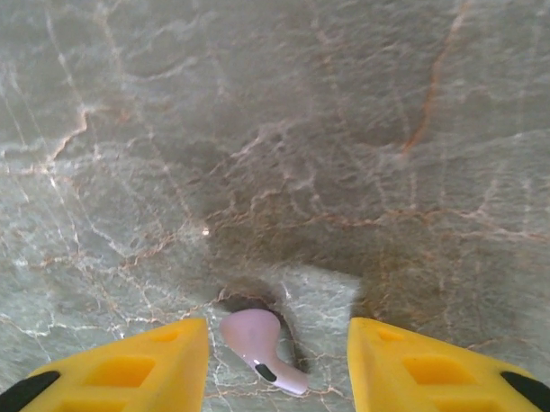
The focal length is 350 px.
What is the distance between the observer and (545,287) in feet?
0.255

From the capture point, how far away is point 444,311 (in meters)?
0.086

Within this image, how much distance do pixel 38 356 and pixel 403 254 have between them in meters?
0.139

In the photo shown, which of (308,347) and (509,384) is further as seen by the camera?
(308,347)

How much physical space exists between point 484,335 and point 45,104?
0.124 meters

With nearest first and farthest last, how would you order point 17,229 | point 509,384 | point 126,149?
point 509,384 < point 126,149 < point 17,229

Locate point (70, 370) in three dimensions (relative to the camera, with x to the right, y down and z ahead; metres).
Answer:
(-0.037, 0.030, 0.064)

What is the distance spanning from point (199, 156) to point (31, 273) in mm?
77

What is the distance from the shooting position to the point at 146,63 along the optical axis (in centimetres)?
7.8

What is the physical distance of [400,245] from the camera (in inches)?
3.21

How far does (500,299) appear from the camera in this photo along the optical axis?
81 millimetres

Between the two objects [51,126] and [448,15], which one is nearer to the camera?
[448,15]

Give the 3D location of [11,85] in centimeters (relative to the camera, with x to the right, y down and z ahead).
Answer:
(-6.7, -3.1, 8.8)

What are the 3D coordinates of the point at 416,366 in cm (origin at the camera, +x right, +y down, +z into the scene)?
(2.8, 3.2, 7.1)

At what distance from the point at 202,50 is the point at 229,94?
0.034ft

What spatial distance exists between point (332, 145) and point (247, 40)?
0.091 ft

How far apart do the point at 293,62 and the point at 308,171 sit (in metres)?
0.023

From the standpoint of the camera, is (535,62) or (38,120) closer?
(535,62)

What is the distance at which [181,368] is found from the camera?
0.233 ft

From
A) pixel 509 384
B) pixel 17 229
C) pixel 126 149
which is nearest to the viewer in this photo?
pixel 509 384

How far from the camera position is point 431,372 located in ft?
0.234

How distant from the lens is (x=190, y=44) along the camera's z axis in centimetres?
7.4

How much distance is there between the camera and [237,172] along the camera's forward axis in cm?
8.4
